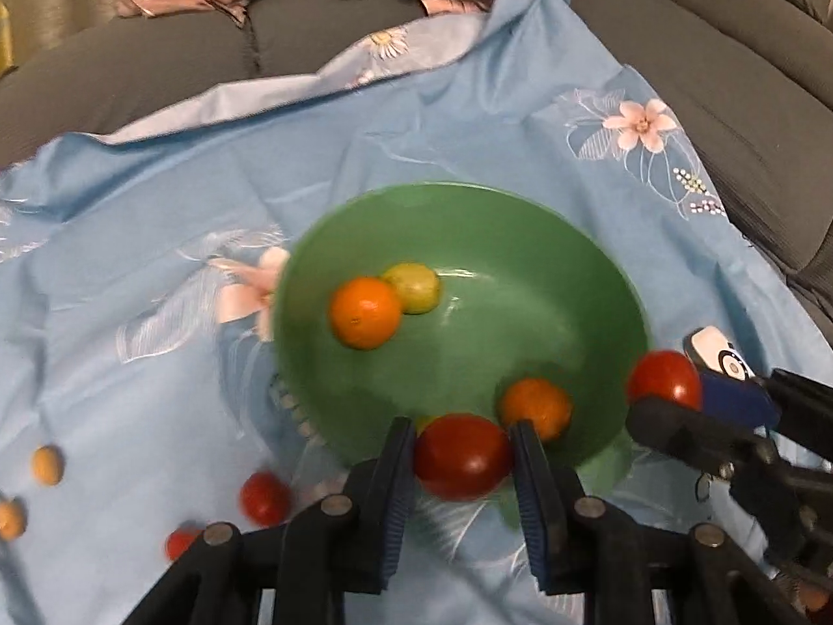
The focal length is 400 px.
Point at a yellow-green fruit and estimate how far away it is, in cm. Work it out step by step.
Location: (413, 288)
Edges: (401, 262), (430, 310)
Span in pixels = √((430 − 401)² + (310 − 262)²) = 56 px
Real span ≈ 3.9 cm
Distance from the camera = focal length × real span ÷ span in pixels = 400 × 3.9 ÷ 56 = 27.9 cm
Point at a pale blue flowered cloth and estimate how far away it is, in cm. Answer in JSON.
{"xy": [142, 231], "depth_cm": 27.7}
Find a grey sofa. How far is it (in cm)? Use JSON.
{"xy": [760, 101], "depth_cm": 47.5}
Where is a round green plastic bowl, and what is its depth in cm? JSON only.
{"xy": [467, 218], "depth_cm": 27.9}
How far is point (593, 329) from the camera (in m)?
0.262
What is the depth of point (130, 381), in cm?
19.2
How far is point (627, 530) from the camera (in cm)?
6.8
